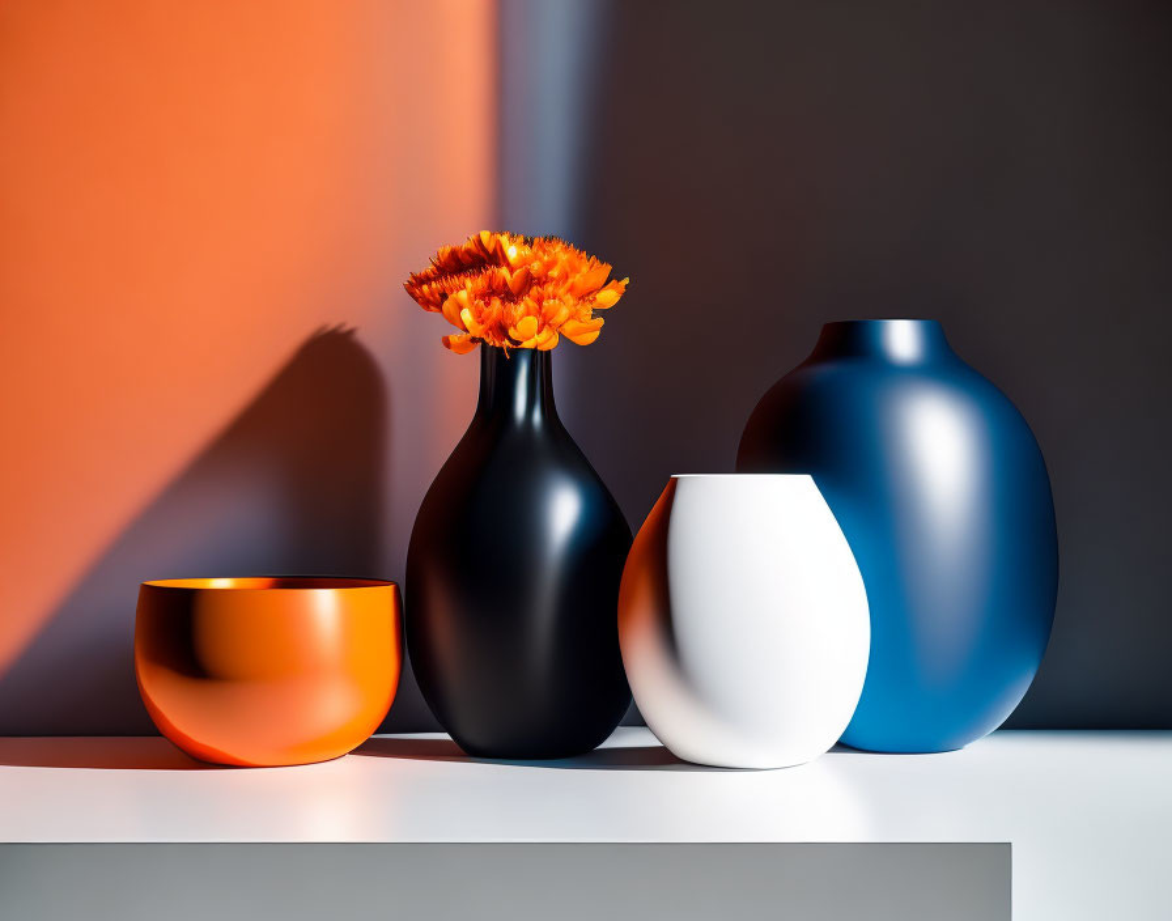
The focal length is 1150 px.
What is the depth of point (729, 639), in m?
0.62
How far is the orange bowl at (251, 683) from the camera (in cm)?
64.3
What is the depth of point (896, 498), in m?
0.67
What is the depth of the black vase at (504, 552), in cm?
66.7
